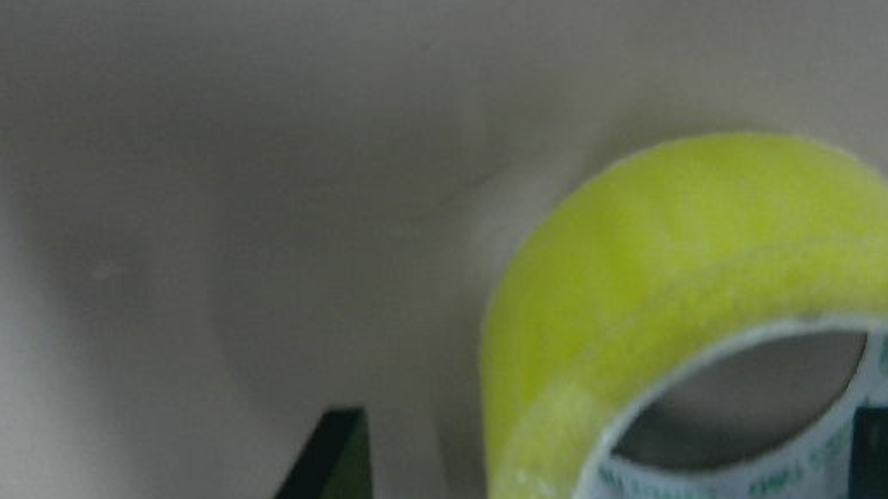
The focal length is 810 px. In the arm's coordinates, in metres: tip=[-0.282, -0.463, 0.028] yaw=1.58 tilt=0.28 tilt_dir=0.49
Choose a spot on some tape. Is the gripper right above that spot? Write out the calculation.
Tape: at (715, 246)
Spot straight below the gripper: (583, 327)
Gap right in the image: about 0.015 m
Gap up in the image: about 0.043 m
Image right, in the arm's axes = (cos(yaw), sin(yaw)) = (cos(1.58), sin(1.58)) = (-0.009, 1.000)
Image up, in the arm's axes = (-sin(yaw), cos(yaw)) = (-1.000, -0.009)
Move = gap right * image right + gap up * image up = 0.015 * (-0.009, 1.000) + 0.043 * (-1.000, -0.009) = (-0.043, 0.015) m
New position = tip + move = (-0.282, -0.463) + (-0.043, 0.015) = (-0.325, -0.448) m
Length of the move = sqrt((-0.043)^2 + 0.015^2) = 0.046 m
Lined up (within 0.02 m)? 0.046 >= 0.02, so no
